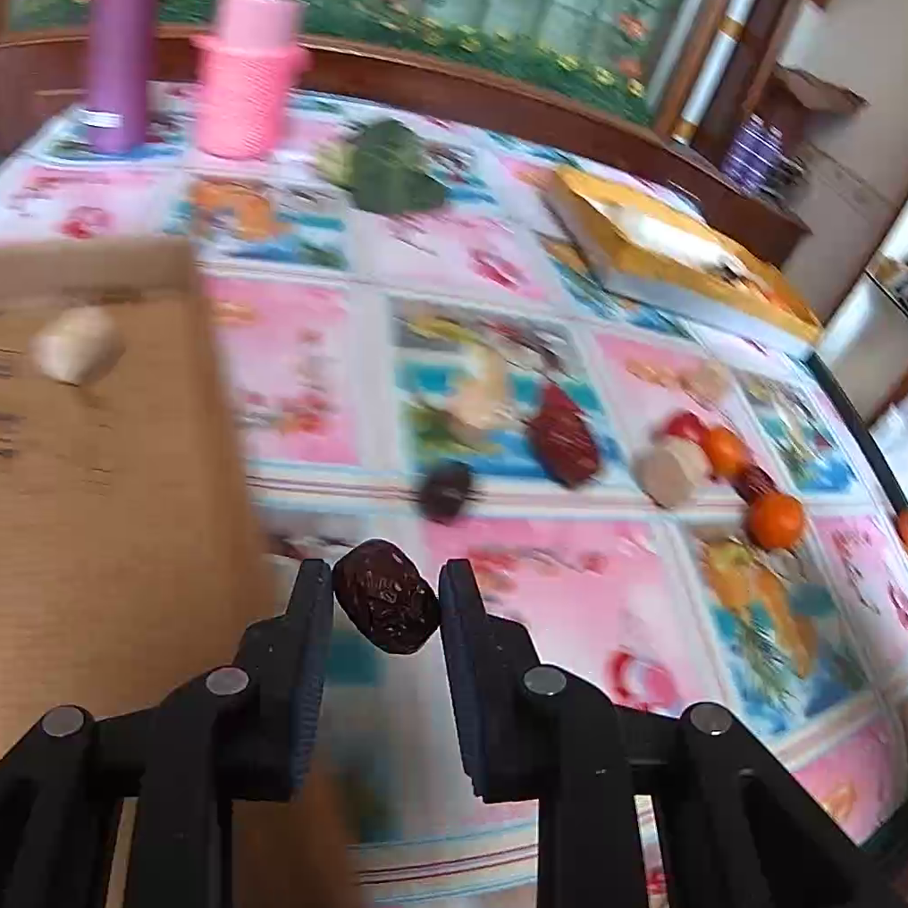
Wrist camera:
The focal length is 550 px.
Q1. In the camera's view, which way would the pink cup need to slide to line up with the dark wrinkled date: right or left?
(a) left
(b) right
A1. b

Q2. Along the image's horizontal, which way should someone push the dark wrinkled date to move it toward the pink cup, left or right?
(a) left
(b) right
A2. a

Q3. If the gripper always grabs whichever remaining object is closest to the camera, would it grab the pink cup later than the dark wrinkled date?
(a) yes
(b) no
A3. a

